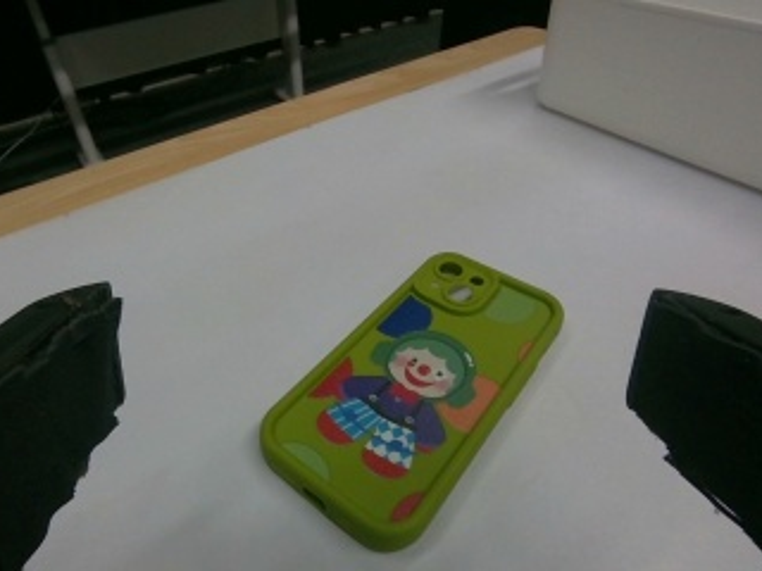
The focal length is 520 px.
Input: Looking at the lime-green phone case, how wide is it?
Output: 7.3 centimetres
